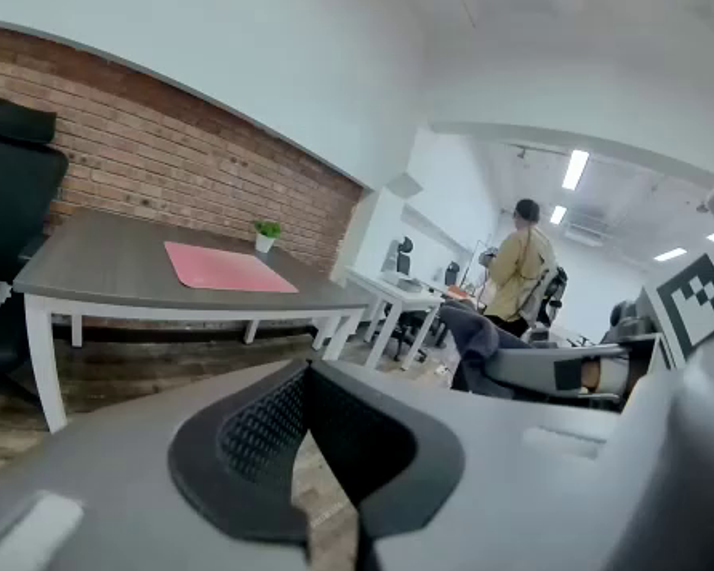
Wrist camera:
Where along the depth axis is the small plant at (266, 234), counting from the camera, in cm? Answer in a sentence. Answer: The small plant at (266, 234) lies at roughly 123.7 cm from the camera.
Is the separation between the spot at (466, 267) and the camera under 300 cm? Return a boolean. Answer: false
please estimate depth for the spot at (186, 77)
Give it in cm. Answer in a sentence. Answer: The depth of the spot at (186, 77) is 62.0 cm.
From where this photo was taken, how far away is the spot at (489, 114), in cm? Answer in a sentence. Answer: The depth of the spot at (489, 114) is 143.8 cm.
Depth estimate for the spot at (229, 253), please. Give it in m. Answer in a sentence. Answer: The estimated depth of the spot at (229, 253) from the camera is 0.973 m.
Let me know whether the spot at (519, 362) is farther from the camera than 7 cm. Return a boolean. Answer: true
